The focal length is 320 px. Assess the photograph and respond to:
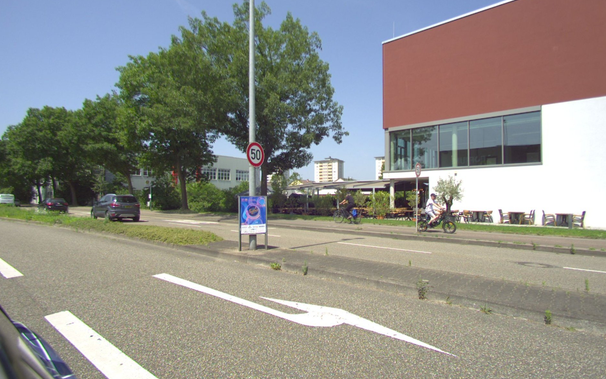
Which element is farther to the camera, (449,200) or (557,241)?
(449,200)

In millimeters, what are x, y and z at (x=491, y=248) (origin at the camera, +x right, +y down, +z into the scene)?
(6326, 1929, 10934)

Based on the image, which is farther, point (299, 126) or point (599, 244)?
point (299, 126)

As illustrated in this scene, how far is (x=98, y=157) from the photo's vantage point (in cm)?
3838

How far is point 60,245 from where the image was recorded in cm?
960

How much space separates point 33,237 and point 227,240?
291 inches

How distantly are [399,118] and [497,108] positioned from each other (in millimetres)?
6750

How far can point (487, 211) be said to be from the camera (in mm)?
21762

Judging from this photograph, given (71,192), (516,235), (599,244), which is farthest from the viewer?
(71,192)

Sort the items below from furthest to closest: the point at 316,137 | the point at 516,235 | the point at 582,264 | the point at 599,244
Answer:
the point at 316,137 > the point at 516,235 > the point at 599,244 > the point at 582,264

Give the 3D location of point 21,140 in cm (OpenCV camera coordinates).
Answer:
(-4216, -713, 4726)

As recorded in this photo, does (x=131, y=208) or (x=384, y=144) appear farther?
(x=384, y=144)

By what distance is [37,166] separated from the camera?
48.5 m

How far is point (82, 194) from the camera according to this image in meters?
57.7

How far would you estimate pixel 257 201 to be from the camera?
102 ft

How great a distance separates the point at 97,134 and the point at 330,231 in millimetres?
32415

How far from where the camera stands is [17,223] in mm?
18170

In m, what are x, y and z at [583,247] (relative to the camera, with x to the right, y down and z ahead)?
(8.79, 1.77, 10.26)

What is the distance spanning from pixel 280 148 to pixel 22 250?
17362 mm

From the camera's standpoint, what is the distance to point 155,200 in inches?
1681

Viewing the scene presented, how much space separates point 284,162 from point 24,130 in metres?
47.3

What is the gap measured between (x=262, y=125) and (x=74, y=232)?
1343cm

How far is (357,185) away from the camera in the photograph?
29330mm
